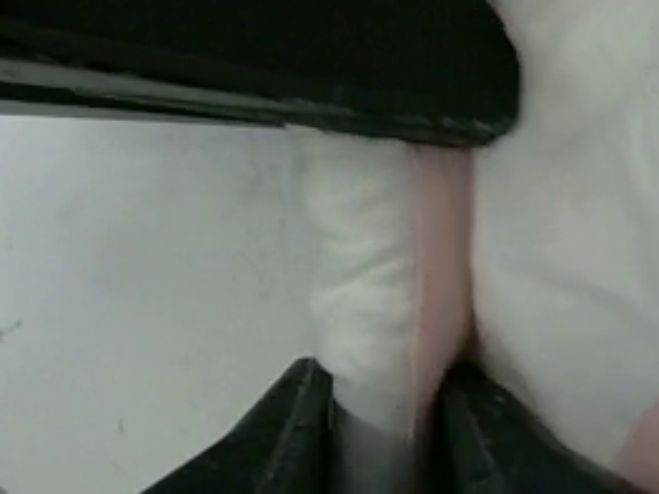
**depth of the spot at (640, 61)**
It's about 0.125 m away.

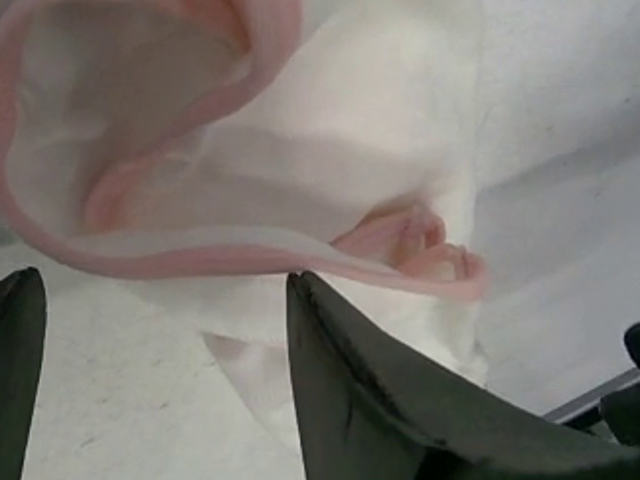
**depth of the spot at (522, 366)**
It's about 0.417 m away.

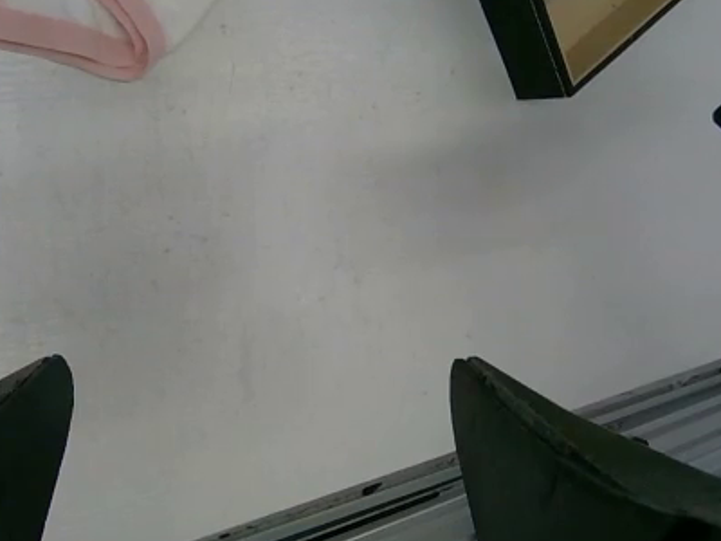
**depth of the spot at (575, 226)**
It's about 0.609 m away.

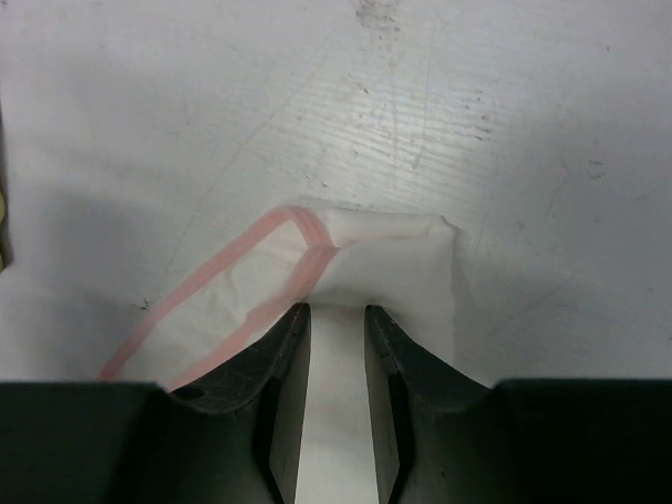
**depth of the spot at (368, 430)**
It's about 0.185 m away.

